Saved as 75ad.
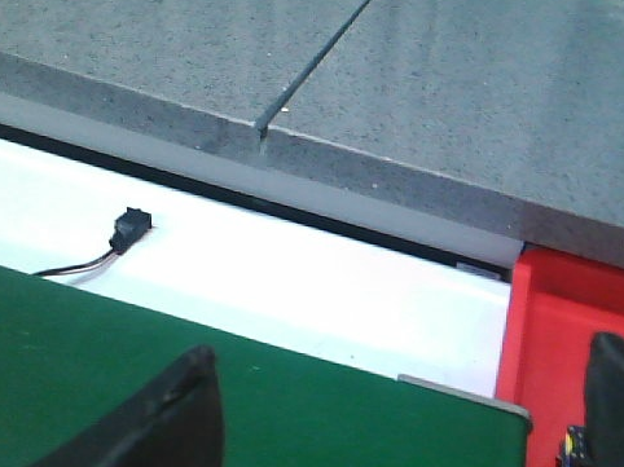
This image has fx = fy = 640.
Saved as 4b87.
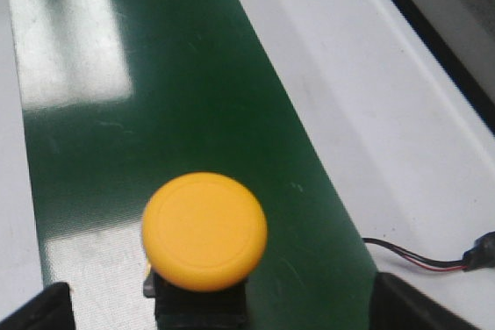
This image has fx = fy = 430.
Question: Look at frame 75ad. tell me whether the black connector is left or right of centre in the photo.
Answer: Left.

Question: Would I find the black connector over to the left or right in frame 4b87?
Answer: Right.

